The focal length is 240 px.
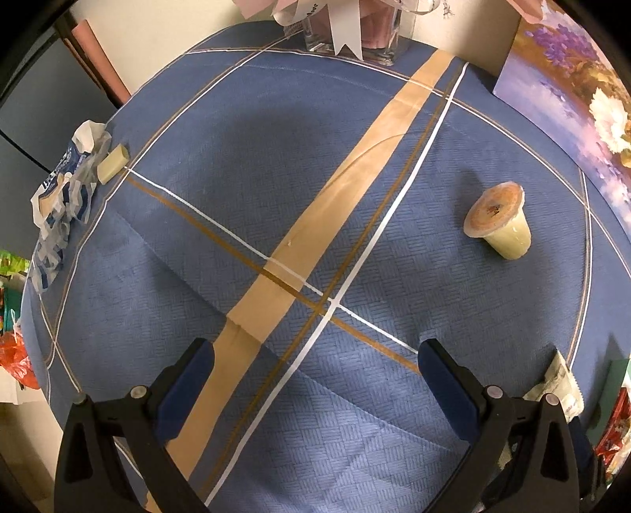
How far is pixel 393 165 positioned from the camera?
14.9 cm

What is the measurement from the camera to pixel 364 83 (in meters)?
0.176

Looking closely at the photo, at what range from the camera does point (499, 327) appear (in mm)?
116

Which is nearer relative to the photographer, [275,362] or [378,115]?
[275,362]

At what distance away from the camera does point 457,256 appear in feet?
0.427

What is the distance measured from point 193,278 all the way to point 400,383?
0.454 ft

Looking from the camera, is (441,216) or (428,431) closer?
(428,431)

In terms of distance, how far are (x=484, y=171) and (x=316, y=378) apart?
7.46 inches

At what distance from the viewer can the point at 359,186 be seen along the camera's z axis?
0.147m

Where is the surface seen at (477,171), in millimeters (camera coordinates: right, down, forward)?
(125, -76, 144)

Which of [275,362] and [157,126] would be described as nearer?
[275,362]

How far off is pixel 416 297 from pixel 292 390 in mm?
85

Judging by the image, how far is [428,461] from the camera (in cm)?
10.0

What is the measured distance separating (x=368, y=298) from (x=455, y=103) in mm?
212

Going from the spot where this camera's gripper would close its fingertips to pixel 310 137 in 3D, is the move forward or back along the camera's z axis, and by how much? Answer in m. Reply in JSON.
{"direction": "forward", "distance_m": 0.030}

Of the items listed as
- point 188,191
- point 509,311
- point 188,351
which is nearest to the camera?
point 188,351

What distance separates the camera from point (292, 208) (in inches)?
5.77

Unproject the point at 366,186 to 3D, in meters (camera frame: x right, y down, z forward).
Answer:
(0.033, -0.054, 0.146)

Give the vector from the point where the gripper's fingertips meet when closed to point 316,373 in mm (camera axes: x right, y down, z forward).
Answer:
(2, 20, -9)

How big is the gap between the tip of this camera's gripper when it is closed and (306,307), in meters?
0.015

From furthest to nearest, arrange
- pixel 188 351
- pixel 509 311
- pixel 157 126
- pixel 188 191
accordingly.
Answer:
pixel 157 126 → pixel 188 191 → pixel 509 311 → pixel 188 351

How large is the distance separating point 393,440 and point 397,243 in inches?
4.55

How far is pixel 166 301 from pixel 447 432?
19.5cm

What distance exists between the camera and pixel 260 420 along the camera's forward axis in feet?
0.382

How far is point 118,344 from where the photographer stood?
134mm

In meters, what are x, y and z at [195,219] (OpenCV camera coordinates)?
(-0.083, -0.036, 0.152)

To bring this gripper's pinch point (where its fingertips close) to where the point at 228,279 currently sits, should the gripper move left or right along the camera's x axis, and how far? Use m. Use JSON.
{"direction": "left", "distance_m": 0.051}
